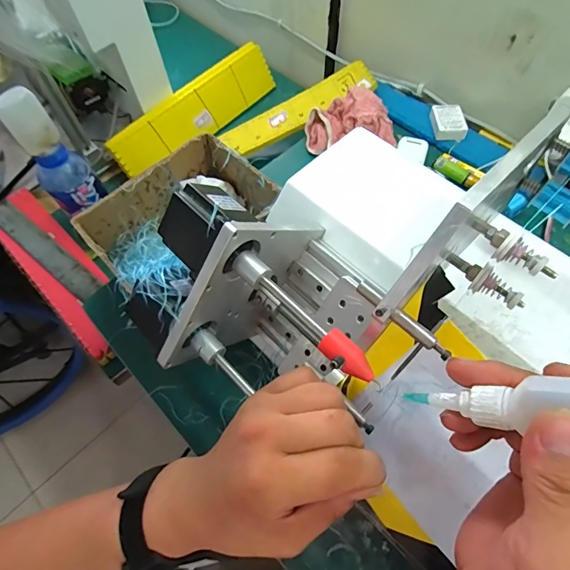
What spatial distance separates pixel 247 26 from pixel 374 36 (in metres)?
0.322

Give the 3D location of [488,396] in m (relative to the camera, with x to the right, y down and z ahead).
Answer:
(0.104, 0.057, 0.203)

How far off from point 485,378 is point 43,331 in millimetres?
1213

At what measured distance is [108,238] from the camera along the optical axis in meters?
0.494

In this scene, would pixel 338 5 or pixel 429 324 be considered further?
pixel 338 5

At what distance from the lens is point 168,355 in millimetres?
324

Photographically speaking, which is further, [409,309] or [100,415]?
[100,415]

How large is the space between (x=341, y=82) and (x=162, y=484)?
0.639 m

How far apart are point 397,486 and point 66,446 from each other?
115.2 cm

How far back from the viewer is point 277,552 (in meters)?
0.245

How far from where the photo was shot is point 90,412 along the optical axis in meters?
1.181

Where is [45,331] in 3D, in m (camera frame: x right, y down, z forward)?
(-0.682, 0.132, 1.131)

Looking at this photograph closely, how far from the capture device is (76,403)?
1171 mm

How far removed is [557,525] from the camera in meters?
0.164

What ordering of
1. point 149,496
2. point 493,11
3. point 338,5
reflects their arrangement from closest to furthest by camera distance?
1. point 149,496
2. point 493,11
3. point 338,5

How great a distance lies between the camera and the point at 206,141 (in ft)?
1.651

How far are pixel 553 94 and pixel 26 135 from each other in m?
0.672

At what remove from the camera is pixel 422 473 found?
30.6cm

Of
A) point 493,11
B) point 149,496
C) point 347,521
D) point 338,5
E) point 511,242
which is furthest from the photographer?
point 338,5

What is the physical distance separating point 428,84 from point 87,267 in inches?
23.94

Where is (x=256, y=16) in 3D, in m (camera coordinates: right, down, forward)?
(-0.057, -0.544, 0.803)

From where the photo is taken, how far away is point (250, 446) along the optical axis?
232 millimetres

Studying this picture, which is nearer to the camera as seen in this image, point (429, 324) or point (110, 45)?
point (429, 324)
